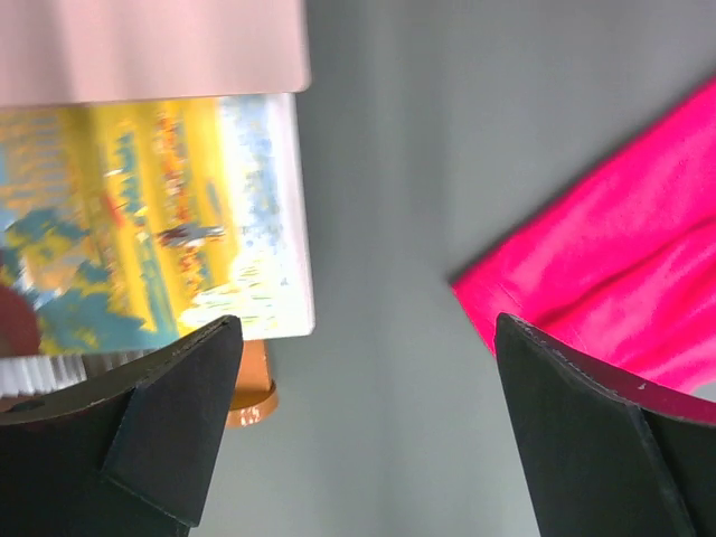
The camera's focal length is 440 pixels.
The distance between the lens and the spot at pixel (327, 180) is 249 mm.
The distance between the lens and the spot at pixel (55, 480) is 63 mm.
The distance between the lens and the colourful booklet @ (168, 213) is 204 mm.
